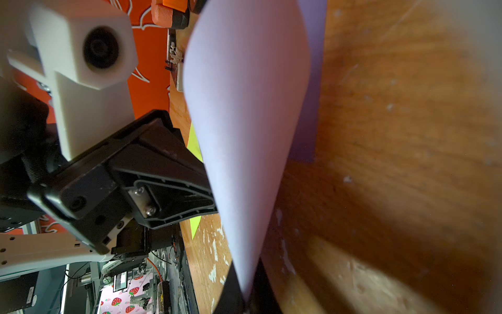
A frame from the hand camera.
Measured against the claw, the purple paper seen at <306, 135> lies right.
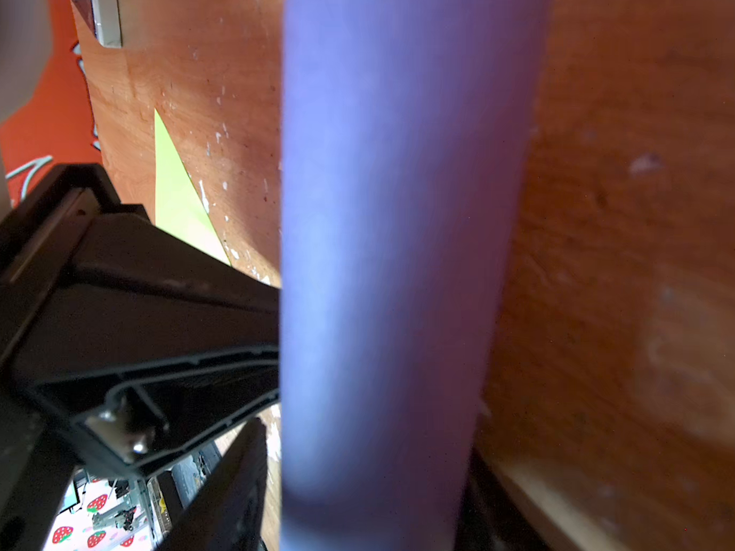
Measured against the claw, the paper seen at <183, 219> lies left.
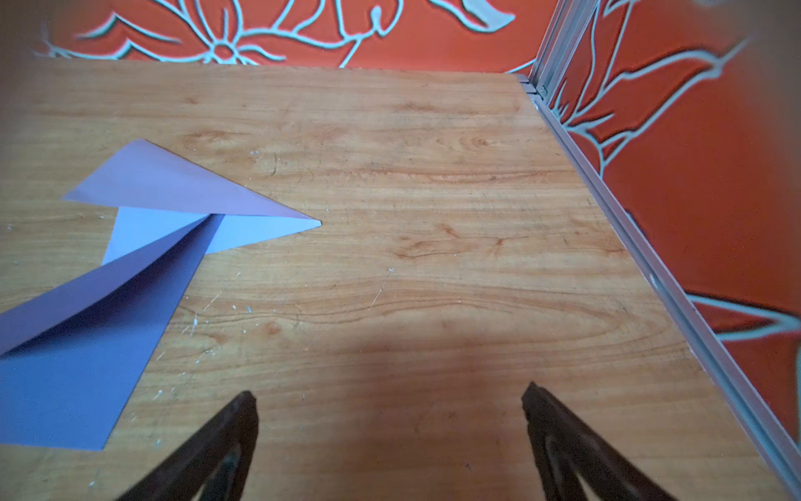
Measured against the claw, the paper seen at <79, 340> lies left.
